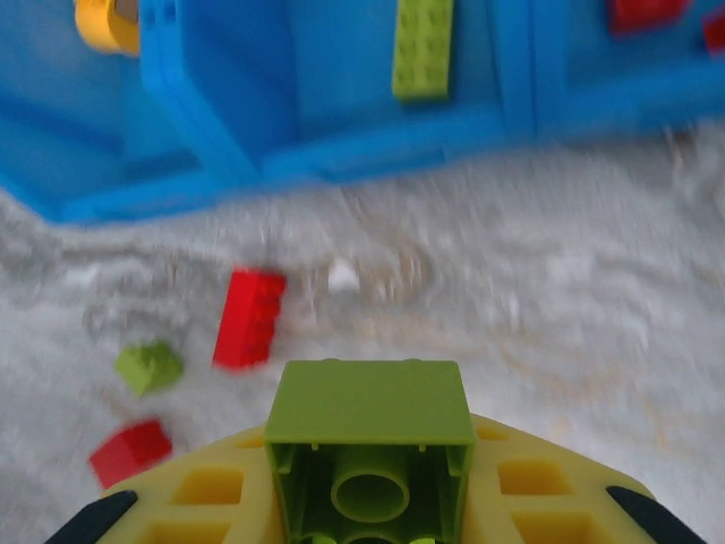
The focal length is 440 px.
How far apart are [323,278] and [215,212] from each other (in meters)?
0.10

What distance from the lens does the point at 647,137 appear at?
0.23 meters

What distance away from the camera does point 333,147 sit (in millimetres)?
225

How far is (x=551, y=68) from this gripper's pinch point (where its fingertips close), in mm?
157

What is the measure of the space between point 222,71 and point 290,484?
210 mm

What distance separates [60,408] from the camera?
1.172ft

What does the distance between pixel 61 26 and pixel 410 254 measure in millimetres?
292

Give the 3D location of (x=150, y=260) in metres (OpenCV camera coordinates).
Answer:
(-0.162, -0.009, 0.333)

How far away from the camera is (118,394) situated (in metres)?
0.34

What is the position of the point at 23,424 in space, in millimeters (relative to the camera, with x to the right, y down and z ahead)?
(-288, 129, 370)

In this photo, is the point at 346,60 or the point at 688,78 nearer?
the point at 688,78

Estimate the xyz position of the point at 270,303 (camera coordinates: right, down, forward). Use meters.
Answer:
(-0.060, 0.019, 0.281)

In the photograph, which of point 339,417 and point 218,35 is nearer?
point 339,417

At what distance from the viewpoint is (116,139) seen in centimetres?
33.8

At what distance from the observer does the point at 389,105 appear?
27.3 centimetres

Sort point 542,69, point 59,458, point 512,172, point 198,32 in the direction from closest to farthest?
1. point 542,69
2. point 198,32
3. point 512,172
4. point 59,458

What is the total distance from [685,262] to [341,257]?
18.8cm

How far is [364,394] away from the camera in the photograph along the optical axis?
0.07 m

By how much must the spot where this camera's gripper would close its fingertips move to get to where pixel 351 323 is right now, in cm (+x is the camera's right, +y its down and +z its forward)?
(-0.9, -0.3, 18.5)

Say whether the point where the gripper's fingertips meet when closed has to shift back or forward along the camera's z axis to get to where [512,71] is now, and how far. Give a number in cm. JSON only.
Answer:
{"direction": "forward", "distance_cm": 8.2}

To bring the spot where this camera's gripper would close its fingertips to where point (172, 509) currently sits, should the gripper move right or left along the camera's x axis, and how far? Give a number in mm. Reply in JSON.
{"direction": "left", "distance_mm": 27}

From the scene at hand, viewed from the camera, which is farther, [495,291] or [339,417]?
[495,291]

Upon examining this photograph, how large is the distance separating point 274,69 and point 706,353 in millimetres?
284

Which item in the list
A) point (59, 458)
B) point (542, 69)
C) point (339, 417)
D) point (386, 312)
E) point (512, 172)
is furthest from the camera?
point (59, 458)

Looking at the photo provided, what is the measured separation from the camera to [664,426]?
22.2 centimetres

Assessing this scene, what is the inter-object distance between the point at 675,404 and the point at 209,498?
0.786 ft

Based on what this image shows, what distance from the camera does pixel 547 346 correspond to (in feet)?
0.79
